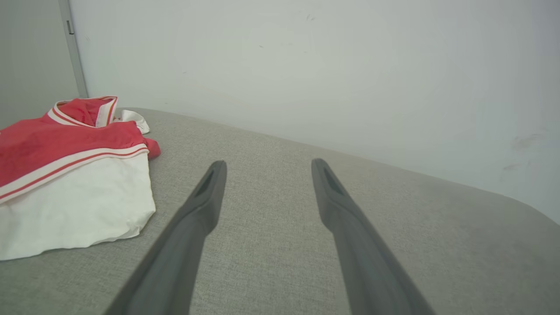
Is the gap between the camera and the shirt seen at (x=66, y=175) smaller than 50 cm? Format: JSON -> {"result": true}
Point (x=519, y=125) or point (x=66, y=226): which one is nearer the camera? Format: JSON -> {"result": "point (x=66, y=226)"}
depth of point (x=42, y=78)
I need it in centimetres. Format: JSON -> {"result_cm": 53.0}
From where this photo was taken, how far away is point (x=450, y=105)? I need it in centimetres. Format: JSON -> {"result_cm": 59.7}
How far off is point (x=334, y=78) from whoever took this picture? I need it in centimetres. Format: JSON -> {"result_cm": 59.1}
